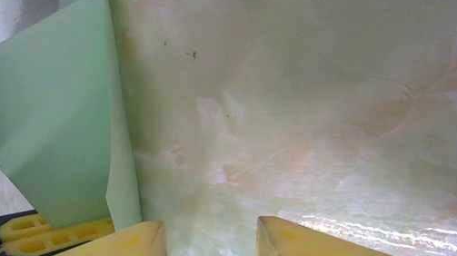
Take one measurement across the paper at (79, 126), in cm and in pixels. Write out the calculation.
Actual size ≈ 10.6 cm
Opposite edges: (15, 36), (139, 209)
Apparent size = √((139 − 15)² + (209 − 36)²) = 213 px
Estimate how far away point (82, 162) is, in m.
0.171
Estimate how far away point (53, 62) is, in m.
0.163
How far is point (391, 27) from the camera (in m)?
0.094
